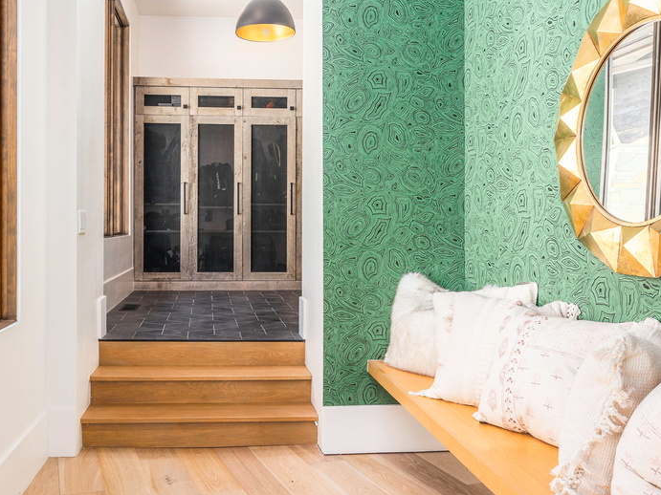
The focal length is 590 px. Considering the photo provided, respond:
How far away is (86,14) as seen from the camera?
259 centimetres

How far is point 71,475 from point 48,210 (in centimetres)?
106

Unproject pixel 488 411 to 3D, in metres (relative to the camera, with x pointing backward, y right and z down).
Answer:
(-1.75, 0.45, 0.47)

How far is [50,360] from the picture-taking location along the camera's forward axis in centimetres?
244

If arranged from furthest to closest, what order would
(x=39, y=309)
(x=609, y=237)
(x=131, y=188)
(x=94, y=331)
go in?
(x=131, y=188), (x=94, y=331), (x=39, y=309), (x=609, y=237)

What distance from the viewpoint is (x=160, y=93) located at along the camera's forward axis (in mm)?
5245

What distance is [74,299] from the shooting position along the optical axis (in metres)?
2.44

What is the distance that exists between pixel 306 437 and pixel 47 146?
168 centimetres

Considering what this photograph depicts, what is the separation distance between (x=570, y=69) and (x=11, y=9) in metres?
1.96

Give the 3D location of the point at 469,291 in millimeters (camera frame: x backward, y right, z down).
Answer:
(-2352, 540, 172)

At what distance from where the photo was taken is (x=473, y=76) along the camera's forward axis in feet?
8.20

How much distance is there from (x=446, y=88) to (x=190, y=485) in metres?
1.91

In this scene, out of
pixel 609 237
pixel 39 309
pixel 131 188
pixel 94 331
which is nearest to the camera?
pixel 609 237

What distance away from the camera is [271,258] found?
544 centimetres

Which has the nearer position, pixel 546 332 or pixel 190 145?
pixel 546 332

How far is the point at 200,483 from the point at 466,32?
2.13 metres

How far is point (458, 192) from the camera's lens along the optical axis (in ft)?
8.48

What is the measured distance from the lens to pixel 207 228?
5.35m

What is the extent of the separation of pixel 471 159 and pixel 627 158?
38.9 inches

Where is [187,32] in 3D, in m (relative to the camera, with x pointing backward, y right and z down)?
(-5.87, -1.46, -2.19)

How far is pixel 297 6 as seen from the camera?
19.0 ft

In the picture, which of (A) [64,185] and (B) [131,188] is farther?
(B) [131,188]

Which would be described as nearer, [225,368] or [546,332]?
[546,332]
